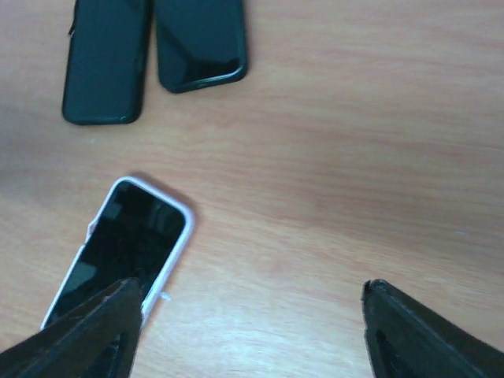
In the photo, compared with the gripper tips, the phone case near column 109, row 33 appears higher.
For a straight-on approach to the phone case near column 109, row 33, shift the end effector 0.126 metres left and 0.076 metres up.
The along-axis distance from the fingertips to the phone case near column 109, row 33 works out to 0.227 metres.
